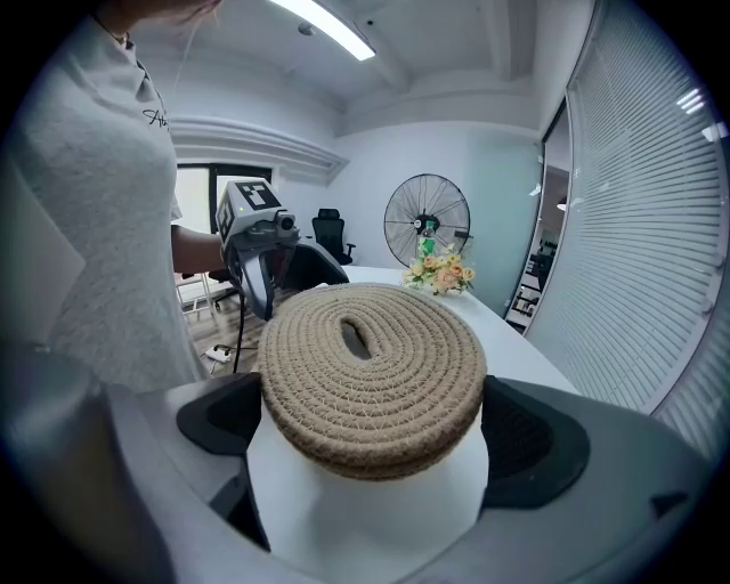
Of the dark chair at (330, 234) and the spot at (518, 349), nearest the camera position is the spot at (518, 349).
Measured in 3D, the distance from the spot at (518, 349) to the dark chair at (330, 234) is 2.7 metres.
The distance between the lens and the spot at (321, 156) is 2.3 metres.
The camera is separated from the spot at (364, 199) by 2.5 metres.
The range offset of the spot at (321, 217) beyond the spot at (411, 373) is 2.4 metres.
